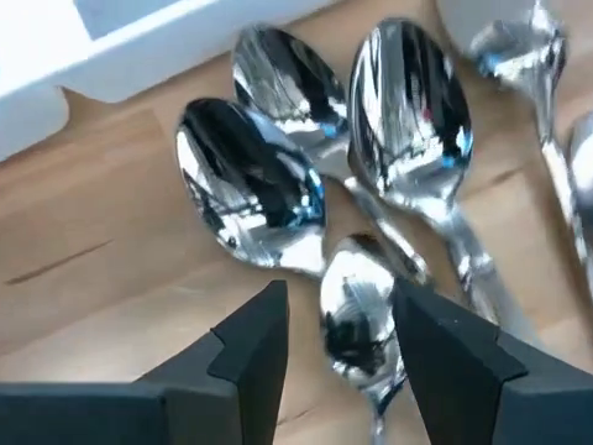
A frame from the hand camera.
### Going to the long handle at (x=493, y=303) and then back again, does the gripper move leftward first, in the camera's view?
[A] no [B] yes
A

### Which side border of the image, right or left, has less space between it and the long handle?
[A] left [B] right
B

